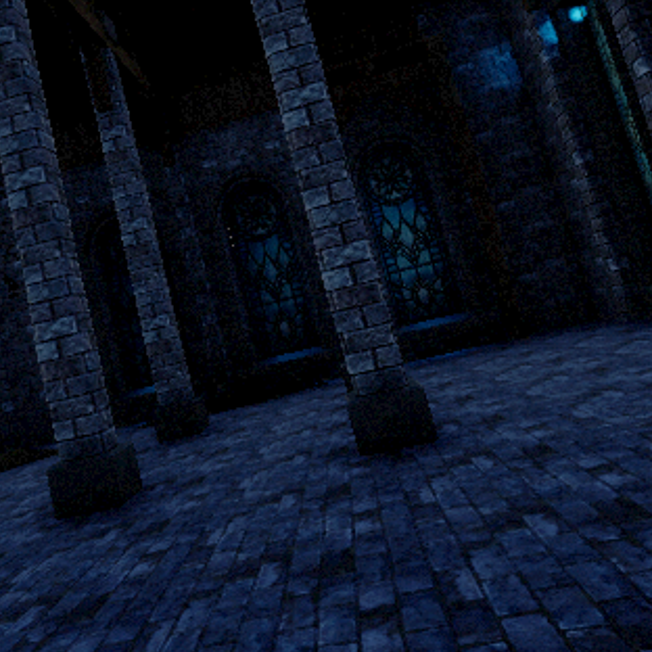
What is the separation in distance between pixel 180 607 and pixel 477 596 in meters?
1.56

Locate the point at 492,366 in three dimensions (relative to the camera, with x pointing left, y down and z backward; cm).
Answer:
(-236, 53, -1071)

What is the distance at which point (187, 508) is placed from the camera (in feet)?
19.4

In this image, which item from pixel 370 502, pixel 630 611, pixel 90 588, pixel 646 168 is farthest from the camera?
pixel 646 168

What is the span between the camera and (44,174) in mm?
6562

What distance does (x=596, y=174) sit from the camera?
1239cm

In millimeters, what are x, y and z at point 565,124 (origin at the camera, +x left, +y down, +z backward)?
(-4145, -3671, -12485)

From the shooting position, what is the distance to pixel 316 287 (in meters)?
14.0

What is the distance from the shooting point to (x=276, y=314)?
48.1 feet

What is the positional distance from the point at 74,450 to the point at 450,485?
147 inches

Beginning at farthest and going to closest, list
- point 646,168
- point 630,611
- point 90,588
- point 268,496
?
point 646,168, point 268,496, point 90,588, point 630,611

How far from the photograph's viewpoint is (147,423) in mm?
13590

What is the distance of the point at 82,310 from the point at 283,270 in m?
8.06

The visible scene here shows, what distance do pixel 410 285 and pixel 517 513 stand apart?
10.6m

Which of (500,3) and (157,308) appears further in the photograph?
(500,3)

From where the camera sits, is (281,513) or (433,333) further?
(433,333)

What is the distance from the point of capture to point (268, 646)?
3.12 metres

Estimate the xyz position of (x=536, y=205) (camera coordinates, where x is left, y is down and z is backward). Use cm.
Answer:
(-406, -250, -1413)

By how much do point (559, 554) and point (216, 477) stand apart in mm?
4109

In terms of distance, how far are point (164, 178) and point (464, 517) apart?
460 inches

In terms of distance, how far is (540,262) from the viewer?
14.2 meters

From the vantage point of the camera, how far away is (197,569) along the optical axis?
14.1 ft

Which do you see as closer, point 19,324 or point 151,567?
point 151,567
